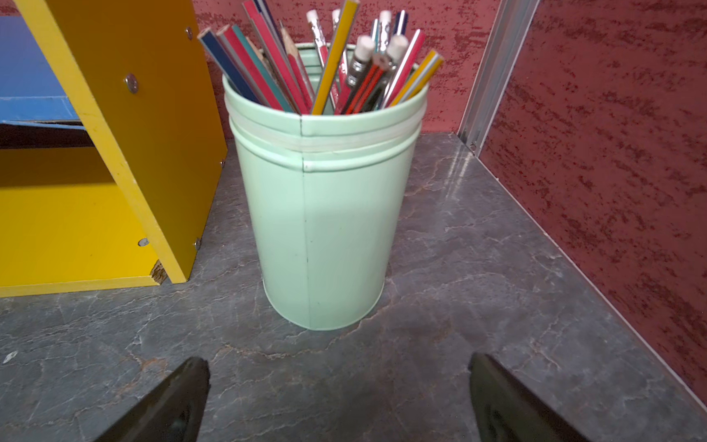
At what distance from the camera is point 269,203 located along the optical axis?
0.441ft

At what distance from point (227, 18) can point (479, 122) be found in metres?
0.40

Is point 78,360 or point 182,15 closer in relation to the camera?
point 78,360

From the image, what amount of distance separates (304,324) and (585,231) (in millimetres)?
331

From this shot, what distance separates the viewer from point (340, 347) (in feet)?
0.66

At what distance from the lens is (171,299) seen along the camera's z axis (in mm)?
211

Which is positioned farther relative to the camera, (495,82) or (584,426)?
(495,82)

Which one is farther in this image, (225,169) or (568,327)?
(225,169)

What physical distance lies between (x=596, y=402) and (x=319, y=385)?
0.591 ft

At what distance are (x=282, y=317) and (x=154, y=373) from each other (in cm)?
8.8

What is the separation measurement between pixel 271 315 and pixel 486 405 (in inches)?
6.33

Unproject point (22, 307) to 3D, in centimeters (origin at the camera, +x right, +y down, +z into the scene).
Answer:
(-25.5, 6.2, 19.5)

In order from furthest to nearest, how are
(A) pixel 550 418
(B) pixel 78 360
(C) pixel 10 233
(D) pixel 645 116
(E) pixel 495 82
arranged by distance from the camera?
1. (E) pixel 495 82
2. (D) pixel 645 116
3. (C) pixel 10 233
4. (B) pixel 78 360
5. (A) pixel 550 418

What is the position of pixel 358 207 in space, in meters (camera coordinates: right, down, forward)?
(0.002, -0.006, 0.136)

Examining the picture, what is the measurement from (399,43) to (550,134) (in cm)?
34.8

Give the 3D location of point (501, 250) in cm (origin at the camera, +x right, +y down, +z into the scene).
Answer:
(14.2, 2.7, 28.2)

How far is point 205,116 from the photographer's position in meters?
0.28

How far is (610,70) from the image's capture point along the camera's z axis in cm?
29.4

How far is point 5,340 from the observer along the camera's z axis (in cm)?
17.8

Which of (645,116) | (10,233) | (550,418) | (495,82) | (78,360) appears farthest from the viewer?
(495,82)

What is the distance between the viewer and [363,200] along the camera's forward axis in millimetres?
134

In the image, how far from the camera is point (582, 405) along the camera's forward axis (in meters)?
0.19

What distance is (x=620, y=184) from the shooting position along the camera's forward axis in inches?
11.59
